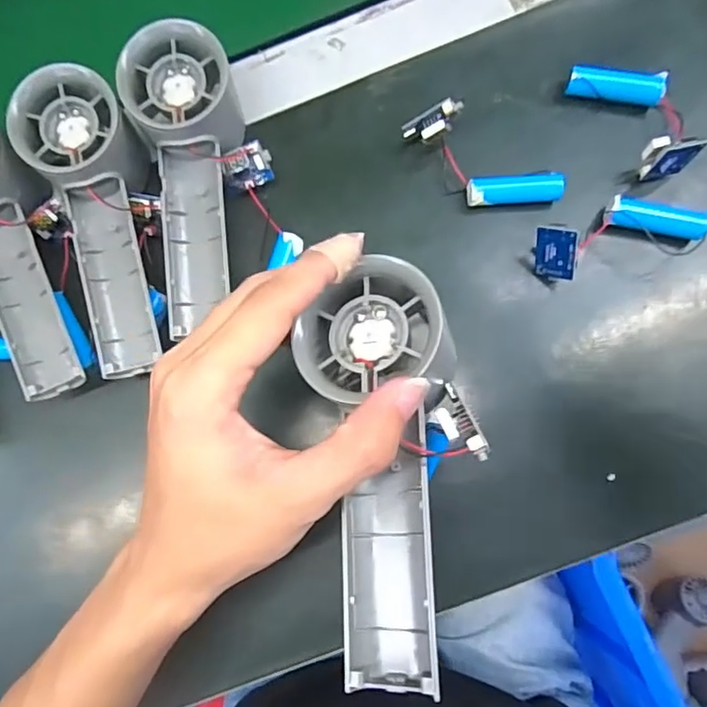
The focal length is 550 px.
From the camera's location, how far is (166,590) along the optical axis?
0.19 metres

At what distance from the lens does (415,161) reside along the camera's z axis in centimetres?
34.1

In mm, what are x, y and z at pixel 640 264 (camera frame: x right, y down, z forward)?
(158, -48, 325)

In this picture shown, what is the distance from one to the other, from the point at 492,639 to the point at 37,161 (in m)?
0.44

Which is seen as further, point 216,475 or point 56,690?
point 56,690

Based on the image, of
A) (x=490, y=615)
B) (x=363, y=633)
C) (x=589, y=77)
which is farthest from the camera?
(x=490, y=615)

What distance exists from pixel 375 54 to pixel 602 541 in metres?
0.31

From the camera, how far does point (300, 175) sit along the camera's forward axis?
0.34 metres

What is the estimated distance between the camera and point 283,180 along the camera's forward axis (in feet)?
1.11

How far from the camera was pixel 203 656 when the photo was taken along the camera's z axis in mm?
298

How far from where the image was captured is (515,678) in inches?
15.84

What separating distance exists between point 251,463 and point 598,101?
0.975 ft

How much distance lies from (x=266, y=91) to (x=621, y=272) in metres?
0.23

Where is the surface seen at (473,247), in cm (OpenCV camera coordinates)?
(6.9, -6.1, 33.7)

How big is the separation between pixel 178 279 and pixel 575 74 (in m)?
0.25

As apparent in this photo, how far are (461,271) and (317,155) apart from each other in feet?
0.36

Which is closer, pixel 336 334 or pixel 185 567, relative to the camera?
pixel 185 567

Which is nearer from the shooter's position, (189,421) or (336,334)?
(189,421)

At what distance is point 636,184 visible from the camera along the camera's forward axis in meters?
0.34

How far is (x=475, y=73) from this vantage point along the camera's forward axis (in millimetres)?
344

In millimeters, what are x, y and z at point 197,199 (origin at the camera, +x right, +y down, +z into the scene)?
(-88, -86, 313)

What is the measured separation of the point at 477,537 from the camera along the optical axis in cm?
31.1

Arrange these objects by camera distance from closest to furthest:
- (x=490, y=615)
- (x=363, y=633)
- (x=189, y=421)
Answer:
(x=189, y=421) → (x=363, y=633) → (x=490, y=615)
